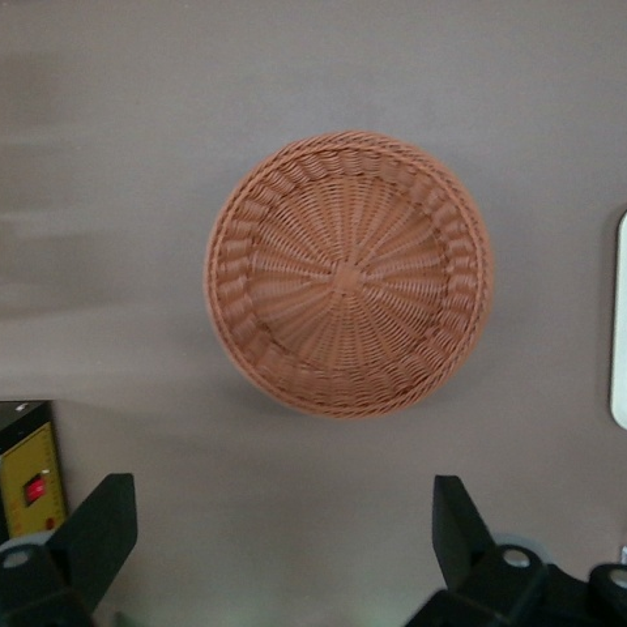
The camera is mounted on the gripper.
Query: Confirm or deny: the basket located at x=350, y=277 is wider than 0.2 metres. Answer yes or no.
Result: Yes
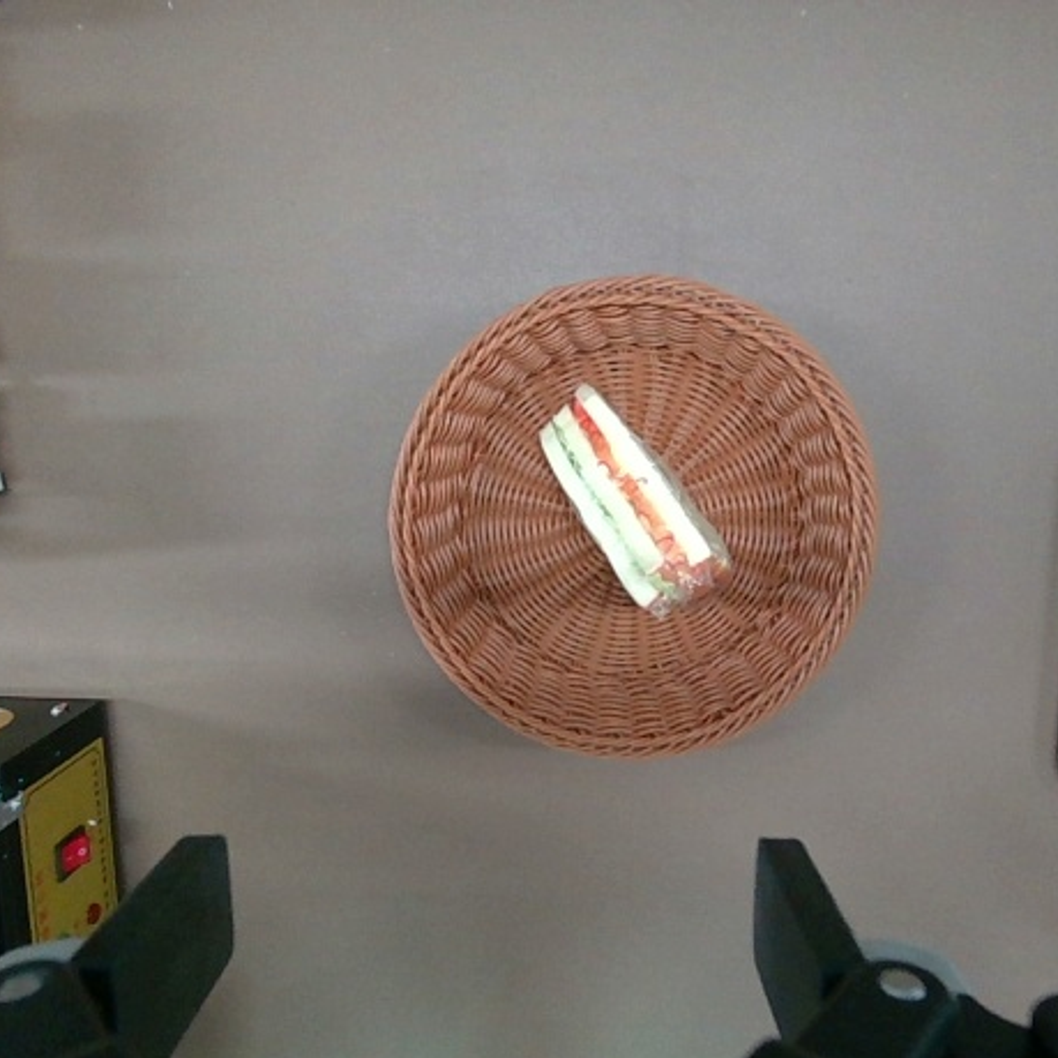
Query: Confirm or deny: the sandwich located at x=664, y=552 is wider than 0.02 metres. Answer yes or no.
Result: Yes
